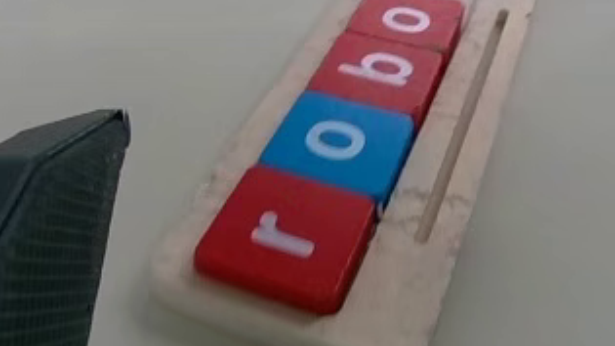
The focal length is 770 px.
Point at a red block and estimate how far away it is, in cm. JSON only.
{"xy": [286, 241], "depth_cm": 14.9}
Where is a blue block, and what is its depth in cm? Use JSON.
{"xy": [342, 143], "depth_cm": 17.3}
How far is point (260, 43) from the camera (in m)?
0.23
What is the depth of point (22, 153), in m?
0.08
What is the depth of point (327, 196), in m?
0.16
